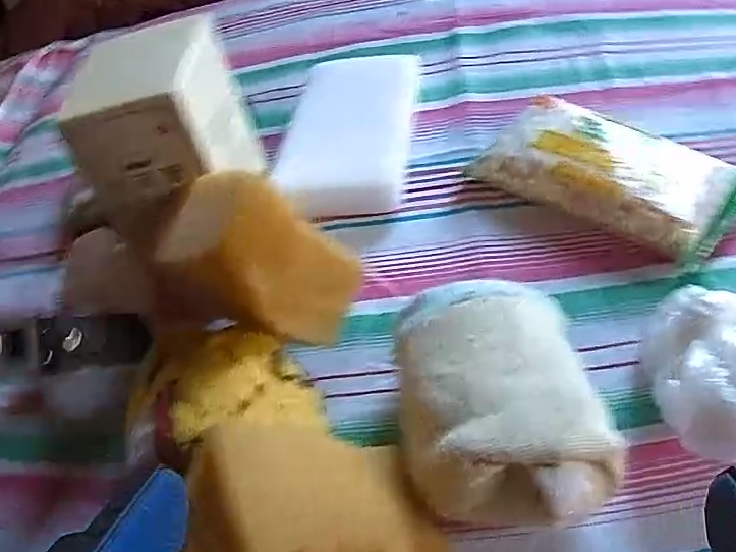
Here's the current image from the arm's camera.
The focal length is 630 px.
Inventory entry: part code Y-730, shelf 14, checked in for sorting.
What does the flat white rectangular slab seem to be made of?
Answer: Foam or sponge
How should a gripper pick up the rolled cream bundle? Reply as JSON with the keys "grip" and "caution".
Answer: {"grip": "close gently around the sides of the roll", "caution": "keep it level so it does not unroll or drop anything tucked inside"}
What's the depth to the white block at (352, 131)? [m] Leave out the unit.
Answer: 0.272
From this vantage point, how far off is the white plastic ball at (719, 376)? [m] Leave out the unit.
Answer: 0.167
How far into the scene is the rolled cream towel at (500, 406), counting from the camera? [m] Leave out the unit.
Answer: 0.161
Is the rolled cream towel at (500, 406) small enough across to fit a 0.04 meters opening? (Y/N)
Answer: N
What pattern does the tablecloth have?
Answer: Multicoloured stripes
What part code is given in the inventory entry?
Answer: The part code given is Y-730.
